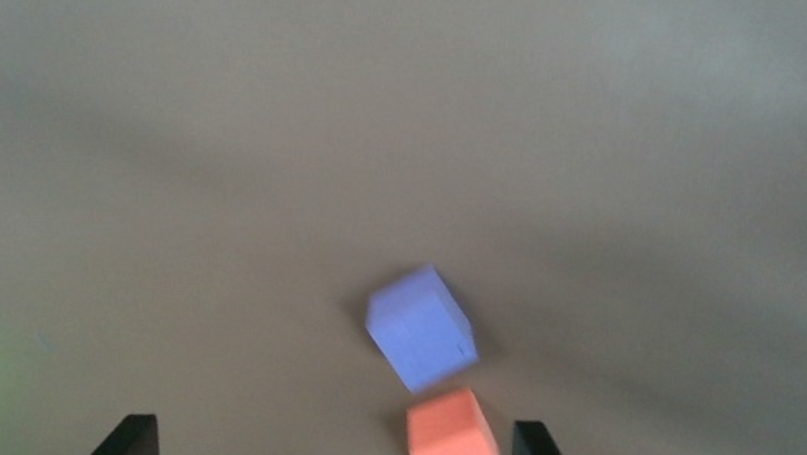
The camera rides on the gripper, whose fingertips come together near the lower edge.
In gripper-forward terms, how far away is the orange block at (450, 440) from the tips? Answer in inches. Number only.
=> 11.3
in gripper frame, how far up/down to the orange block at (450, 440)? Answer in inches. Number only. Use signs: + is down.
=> 5.1
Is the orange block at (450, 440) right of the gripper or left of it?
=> right
